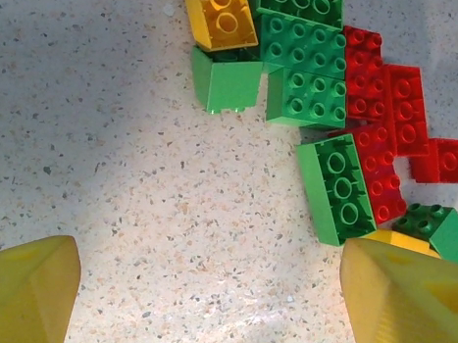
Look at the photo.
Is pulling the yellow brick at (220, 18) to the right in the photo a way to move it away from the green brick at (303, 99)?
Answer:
no
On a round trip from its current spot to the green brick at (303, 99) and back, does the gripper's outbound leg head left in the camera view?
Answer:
no
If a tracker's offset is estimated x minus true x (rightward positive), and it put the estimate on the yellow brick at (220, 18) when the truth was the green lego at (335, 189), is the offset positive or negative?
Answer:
negative
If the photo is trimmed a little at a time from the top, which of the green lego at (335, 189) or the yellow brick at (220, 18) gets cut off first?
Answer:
the yellow brick
